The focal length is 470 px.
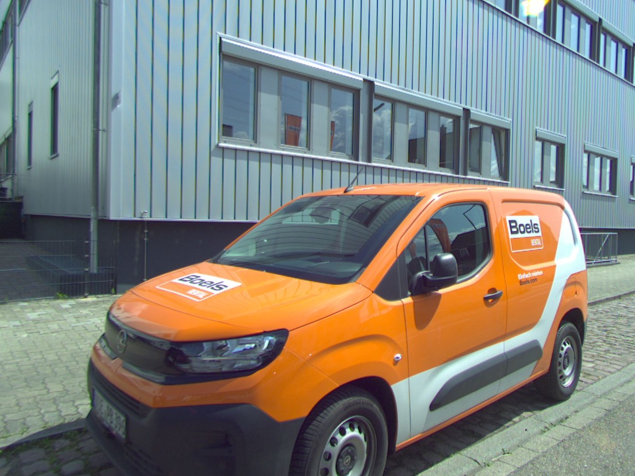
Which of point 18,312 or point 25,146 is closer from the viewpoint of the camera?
point 18,312

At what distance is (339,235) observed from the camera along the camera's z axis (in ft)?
14.9

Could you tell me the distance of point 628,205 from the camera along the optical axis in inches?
797

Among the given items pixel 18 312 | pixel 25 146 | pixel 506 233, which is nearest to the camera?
pixel 506 233

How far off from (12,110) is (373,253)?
57.3ft

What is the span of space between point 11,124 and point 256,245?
16025mm

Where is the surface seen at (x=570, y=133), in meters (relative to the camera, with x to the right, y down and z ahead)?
(9.05, -3.59, 16.62)

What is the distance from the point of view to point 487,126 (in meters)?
13.6

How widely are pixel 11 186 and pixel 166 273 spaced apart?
1581cm

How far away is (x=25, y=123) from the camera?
1401cm

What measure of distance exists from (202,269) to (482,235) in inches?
77.8

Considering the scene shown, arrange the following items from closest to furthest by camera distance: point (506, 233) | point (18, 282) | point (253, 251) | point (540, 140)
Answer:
point (506, 233) → point (253, 251) → point (18, 282) → point (540, 140)

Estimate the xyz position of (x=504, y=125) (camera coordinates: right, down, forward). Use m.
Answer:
(5.65, -3.25, 14.02)

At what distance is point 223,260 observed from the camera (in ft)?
11.5

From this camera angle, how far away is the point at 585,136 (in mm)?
17339

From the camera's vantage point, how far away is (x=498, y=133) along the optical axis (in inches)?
569

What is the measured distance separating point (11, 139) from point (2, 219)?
3.14 metres

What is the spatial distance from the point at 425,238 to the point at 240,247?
1.49 meters

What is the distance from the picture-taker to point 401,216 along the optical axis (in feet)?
9.45

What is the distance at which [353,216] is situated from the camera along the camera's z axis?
441 centimetres

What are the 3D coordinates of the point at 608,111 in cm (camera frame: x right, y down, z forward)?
(1168, -490, 1859)

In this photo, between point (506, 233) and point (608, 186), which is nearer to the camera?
point (506, 233)

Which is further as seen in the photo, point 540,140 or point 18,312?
point 540,140
